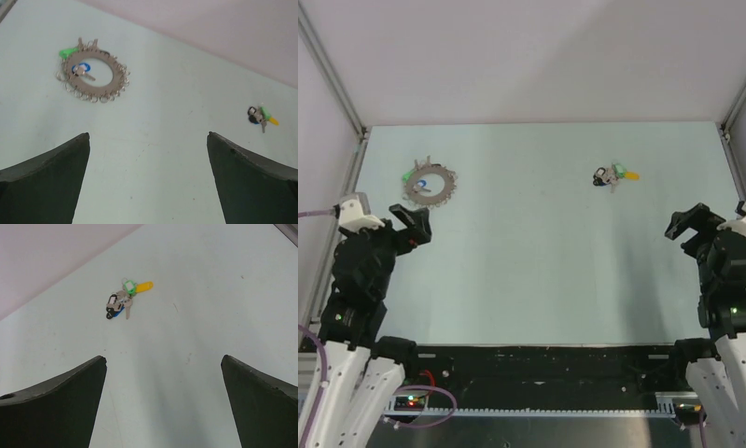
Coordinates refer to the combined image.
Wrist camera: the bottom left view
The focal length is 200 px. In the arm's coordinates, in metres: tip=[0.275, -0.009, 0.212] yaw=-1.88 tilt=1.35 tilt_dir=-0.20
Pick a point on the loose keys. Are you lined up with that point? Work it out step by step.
Loose keys: at (124, 301)
Spot straight below the gripper: (219, 397)
Offset right in the image: about -0.191 m
Offset up in the image: about 0.230 m
Image right, in the arm's axes = (cos(yaw), sin(yaw)) = (cos(-1.88), sin(-1.88)) = (-0.304, -0.953)
Image up, in the arm's axes = (-sin(yaw), cos(yaw)) = (0.953, -0.304)
Move = offset right * image right + offset up * image up = -0.191 * (-0.304, -0.953) + 0.230 * (0.953, -0.304) = (0.277, 0.112) m
Goal = tip + move = (0.275, -0.009) + (0.277, 0.112) = (0.552, 0.103) m
Distance to move = sqrt(0.277^2 + 0.112^2) = 0.299 m
Lined up (within 0.02 m)? 0.299 >= 0.02, so no
